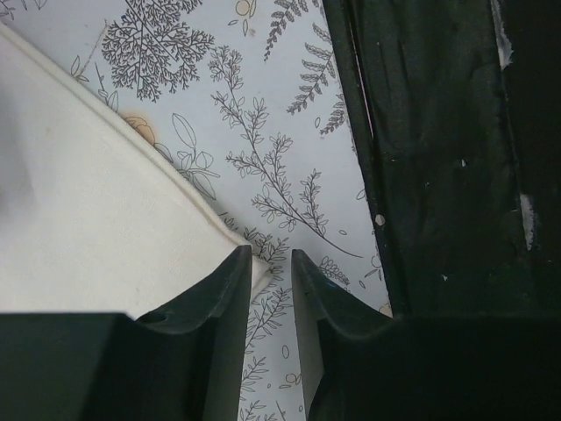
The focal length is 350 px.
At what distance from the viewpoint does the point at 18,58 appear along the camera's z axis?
0.186 meters

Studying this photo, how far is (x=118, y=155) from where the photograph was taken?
18.4cm

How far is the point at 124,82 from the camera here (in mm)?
182

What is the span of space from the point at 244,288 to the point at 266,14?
13.6 centimetres

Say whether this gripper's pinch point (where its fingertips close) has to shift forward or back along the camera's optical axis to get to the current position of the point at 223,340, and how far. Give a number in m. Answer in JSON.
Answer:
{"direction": "back", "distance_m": 0.082}

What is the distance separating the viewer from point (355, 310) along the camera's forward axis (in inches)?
3.16

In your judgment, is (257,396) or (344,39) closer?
(344,39)

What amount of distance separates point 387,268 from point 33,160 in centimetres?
20.4

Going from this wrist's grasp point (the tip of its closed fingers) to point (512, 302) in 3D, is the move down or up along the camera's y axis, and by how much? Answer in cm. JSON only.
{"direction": "down", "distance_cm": 2.8}

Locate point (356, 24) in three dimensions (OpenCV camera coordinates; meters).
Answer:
(0.040, -0.092, 0.166)

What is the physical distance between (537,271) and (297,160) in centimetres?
13.5

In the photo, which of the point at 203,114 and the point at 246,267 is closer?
the point at 246,267

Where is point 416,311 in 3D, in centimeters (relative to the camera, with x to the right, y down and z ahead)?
(7.7, 5.2, 18.3)

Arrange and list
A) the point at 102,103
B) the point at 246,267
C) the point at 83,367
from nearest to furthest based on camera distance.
1. the point at 83,367
2. the point at 246,267
3. the point at 102,103

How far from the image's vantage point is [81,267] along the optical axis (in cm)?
19.8

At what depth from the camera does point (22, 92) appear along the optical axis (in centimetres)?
18.8

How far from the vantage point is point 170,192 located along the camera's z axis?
0.601ft

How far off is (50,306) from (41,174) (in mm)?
79

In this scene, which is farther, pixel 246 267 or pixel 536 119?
pixel 536 119

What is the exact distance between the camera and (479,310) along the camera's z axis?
0.179 m

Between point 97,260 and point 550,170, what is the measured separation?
24.3 centimetres

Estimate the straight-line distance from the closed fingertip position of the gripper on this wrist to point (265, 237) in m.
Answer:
0.037

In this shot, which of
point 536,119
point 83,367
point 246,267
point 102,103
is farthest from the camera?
point 102,103

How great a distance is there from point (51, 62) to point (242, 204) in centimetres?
12.9

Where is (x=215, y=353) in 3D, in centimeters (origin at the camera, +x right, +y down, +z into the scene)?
(-1.0, 2.5, 6.0)

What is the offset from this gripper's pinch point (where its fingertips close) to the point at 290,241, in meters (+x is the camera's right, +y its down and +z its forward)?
(0.010, -0.003, 0.035)

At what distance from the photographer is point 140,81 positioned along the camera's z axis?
0.594 ft
